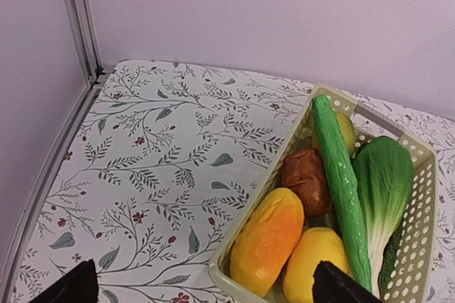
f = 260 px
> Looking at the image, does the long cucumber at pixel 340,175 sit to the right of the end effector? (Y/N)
Y.
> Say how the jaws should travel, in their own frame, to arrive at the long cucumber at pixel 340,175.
You'd move 139 mm to the right, 47 mm down and 147 mm forward.
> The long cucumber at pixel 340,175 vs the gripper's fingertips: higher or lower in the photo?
In the photo, the long cucumber at pixel 340,175 appears higher than the gripper's fingertips.
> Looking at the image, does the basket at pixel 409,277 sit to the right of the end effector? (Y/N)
Y.
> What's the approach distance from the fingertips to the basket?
58 mm from the fingertips.
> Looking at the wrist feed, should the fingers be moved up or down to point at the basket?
Go down to aim at the basket.
